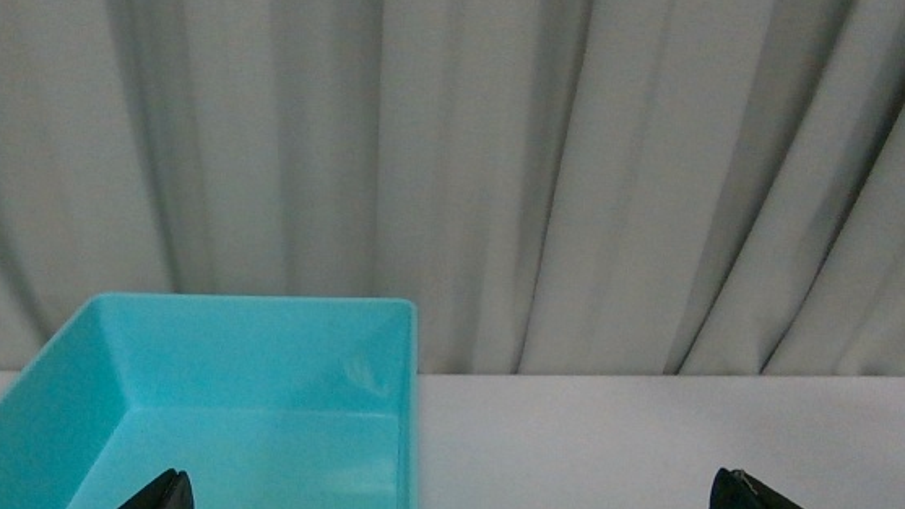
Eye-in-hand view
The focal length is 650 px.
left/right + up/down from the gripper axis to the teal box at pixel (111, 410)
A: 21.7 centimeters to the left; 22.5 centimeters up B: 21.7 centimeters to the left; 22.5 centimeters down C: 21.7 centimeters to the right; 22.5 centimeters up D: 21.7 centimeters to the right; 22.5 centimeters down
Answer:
B
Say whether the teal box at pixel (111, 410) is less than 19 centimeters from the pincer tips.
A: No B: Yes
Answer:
A
